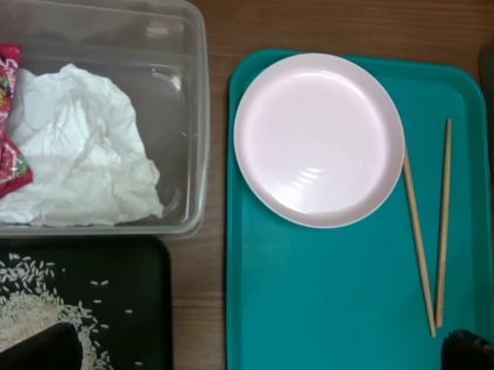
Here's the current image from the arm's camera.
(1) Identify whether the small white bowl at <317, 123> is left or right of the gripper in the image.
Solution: Confirmed: right.
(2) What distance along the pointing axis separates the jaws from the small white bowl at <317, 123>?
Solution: The small white bowl at <317, 123>: 34 centimetres.
